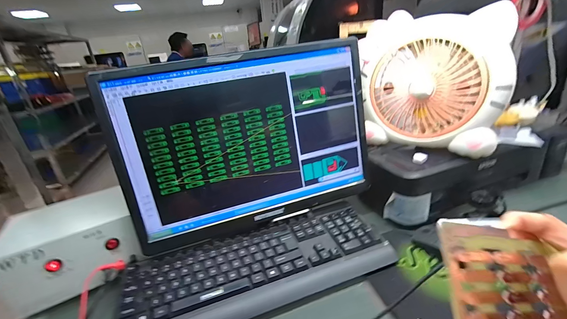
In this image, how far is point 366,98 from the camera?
575 mm

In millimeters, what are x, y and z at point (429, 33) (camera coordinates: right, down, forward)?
(264, -227, 478)

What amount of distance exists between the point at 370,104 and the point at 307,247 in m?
0.332

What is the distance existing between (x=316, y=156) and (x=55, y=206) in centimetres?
54.9

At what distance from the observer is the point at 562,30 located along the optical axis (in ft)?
4.395

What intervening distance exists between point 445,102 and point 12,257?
0.759 meters

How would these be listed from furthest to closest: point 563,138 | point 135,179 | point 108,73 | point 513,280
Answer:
point 563,138
point 135,179
point 108,73
point 513,280

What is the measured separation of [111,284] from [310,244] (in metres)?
0.336

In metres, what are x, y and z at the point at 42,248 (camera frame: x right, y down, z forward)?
(-0.371, 0.137, 0.397)

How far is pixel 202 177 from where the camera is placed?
44.4 centimetres

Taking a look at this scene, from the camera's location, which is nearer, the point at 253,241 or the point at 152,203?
the point at 152,203

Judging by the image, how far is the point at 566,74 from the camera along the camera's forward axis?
1412 mm

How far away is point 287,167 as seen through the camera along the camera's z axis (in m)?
0.485

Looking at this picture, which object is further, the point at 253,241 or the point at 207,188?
the point at 207,188

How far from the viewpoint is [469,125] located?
48.6 centimetres

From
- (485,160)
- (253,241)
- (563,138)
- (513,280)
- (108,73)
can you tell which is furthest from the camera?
(563,138)

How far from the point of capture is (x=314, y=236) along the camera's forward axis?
0.481 metres

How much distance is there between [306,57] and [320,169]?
206 millimetres

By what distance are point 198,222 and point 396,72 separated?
545 millimetres

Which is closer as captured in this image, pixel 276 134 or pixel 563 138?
pixel 276 134

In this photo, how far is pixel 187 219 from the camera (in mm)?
452

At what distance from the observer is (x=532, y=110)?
64.6 cm

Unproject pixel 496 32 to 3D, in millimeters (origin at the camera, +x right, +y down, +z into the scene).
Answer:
(349, -208, 434)
